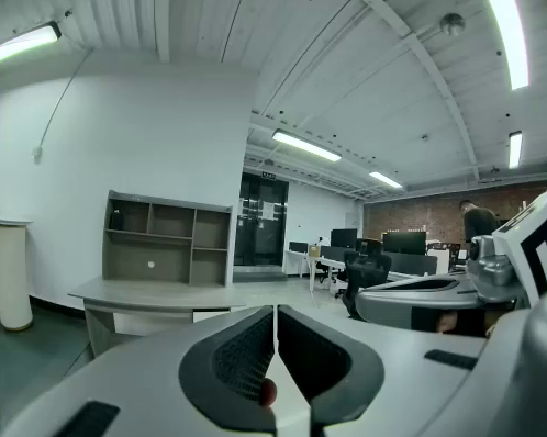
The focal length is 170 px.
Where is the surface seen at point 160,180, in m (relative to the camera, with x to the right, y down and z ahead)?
(-0.833, -0.289, 1.088)

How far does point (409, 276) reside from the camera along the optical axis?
158.1 cm

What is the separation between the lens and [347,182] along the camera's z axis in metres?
4.351

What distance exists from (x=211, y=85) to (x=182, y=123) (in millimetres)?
526

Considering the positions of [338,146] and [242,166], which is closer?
[242,166]

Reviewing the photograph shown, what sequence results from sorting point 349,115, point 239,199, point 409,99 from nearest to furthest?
point 409,99 < point 349,115 < point 239,199

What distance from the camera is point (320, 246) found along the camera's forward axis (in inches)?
122.77

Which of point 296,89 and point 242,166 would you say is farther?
point 296,89

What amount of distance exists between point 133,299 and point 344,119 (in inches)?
118.77

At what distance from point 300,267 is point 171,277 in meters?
3.793

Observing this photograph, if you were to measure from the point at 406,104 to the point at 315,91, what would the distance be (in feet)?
3.979

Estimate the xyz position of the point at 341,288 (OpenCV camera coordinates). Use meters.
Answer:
(1.481, 1.519, 3.297)

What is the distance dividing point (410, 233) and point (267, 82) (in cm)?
256.1

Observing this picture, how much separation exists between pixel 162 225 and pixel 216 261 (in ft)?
1.597

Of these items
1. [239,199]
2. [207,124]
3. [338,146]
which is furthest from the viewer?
[239,199]

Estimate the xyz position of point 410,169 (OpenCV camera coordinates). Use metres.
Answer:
(3.235, -1.201, 3.228)

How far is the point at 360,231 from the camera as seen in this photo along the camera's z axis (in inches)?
209.13

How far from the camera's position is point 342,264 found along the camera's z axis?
2.540 m

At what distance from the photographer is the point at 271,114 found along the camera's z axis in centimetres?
228.6

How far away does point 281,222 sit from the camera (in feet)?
14.751

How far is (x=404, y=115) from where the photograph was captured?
1772 millimetres

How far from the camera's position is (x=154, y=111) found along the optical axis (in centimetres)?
107.5
